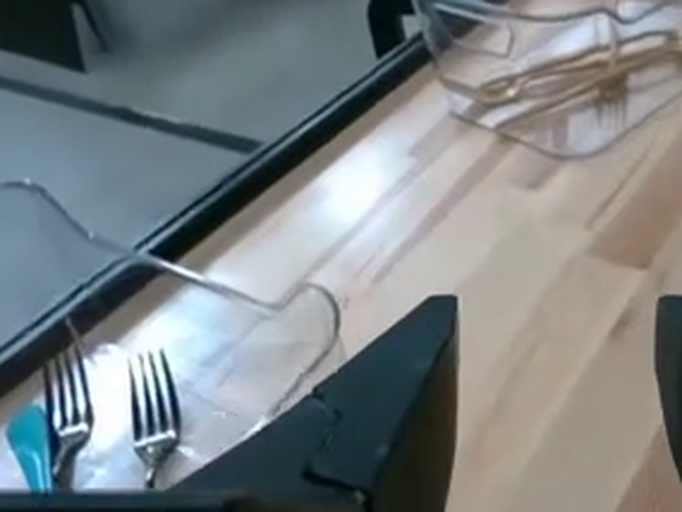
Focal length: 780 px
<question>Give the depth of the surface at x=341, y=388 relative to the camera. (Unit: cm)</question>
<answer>7.8 cm, roughly.</answer>
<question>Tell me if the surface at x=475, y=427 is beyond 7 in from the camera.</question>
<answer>yep</answer>
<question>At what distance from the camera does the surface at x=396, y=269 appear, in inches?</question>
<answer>Depth: 18.0 in.</answer>
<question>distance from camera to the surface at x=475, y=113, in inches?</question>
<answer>22.5 in, roughly.</answer>
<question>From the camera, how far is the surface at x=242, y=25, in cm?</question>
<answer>345.3 cm.</answer>
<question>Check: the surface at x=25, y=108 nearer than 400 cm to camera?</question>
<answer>yep</answer>
